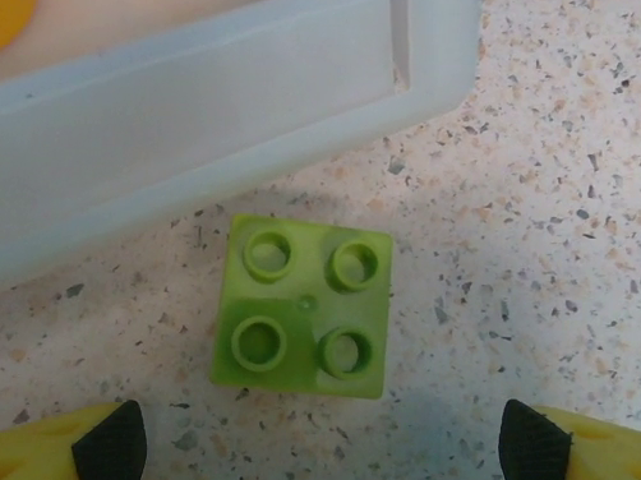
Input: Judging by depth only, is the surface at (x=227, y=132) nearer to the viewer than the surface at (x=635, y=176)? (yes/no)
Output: yes
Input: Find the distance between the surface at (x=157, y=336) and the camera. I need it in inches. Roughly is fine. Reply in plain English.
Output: Its depth is about 4in.
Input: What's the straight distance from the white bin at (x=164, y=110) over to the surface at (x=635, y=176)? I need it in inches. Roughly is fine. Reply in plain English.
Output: I get 5in.
